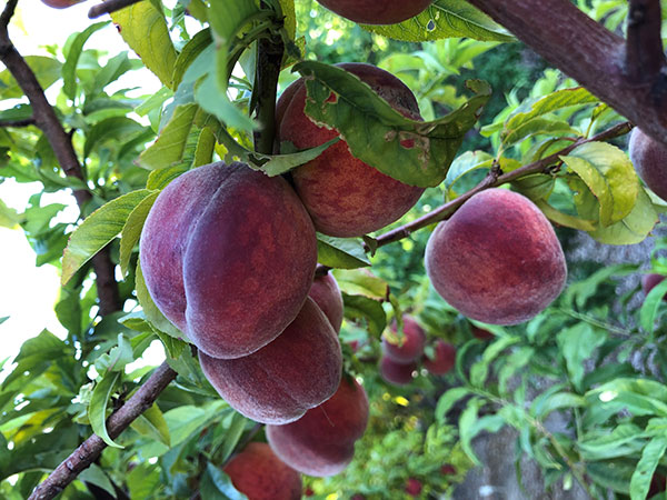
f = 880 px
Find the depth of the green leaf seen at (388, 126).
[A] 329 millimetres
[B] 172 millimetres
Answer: A
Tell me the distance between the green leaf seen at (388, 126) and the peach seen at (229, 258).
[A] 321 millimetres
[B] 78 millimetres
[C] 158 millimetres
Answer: B
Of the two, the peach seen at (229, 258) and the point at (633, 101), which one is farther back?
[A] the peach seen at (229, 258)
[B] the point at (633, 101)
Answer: A
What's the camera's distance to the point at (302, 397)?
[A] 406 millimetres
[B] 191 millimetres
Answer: A
